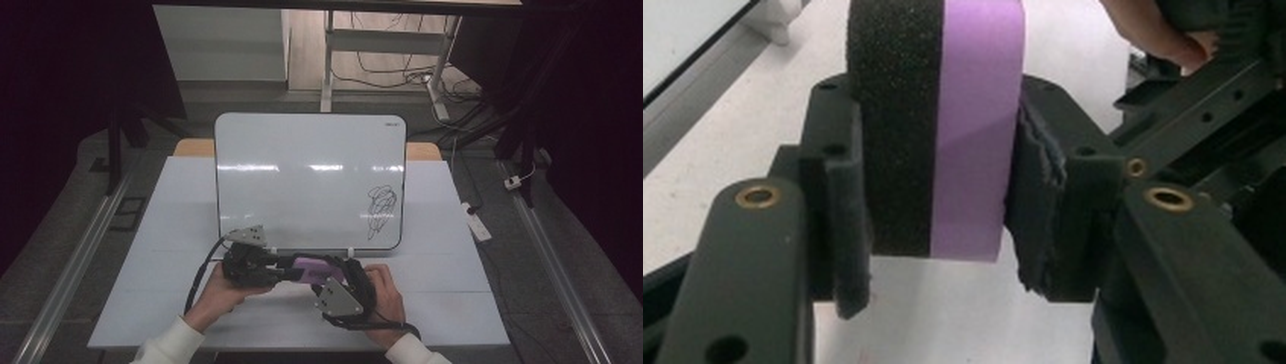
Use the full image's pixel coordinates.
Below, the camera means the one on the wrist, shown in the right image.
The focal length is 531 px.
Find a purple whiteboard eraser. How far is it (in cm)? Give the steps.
Position in the image: (944, 123)
Opposite edges: (859, 103), (1017, 115)
Size in pixels = sqrt((1017 - 859)**2 + (115 - 103)**2) = 158 px
Actual size ~ 3.0 cm
Depth = focal length * actual size / size in pixels = 531 * 3.0 / 158 = 10.1 cm
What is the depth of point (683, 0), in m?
0.19
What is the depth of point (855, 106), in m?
0.10
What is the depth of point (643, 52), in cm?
17.7
